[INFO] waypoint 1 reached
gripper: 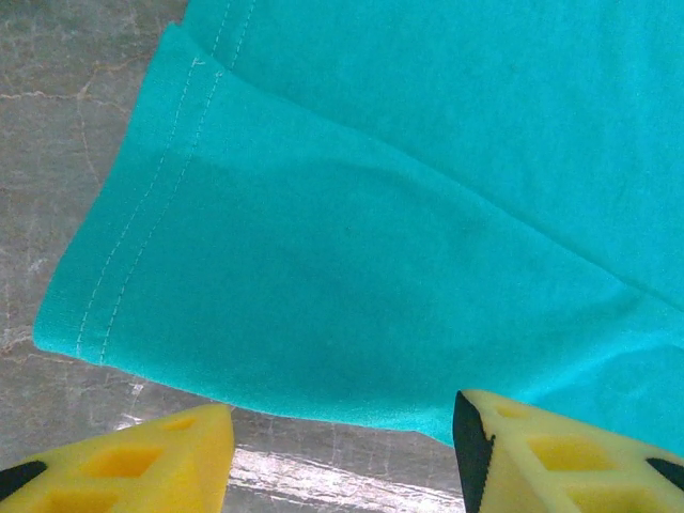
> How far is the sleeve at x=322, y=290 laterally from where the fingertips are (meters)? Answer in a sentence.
That's 0.006 m to the left.
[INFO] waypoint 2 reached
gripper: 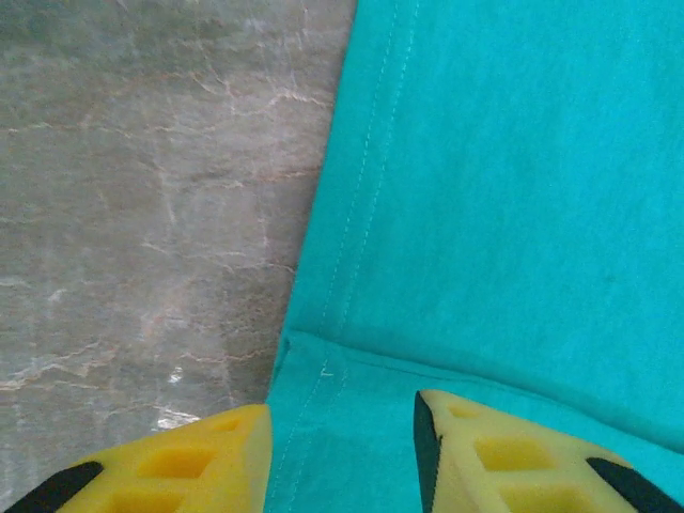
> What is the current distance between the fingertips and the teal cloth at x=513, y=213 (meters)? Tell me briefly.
0.082 m from the fingertips.
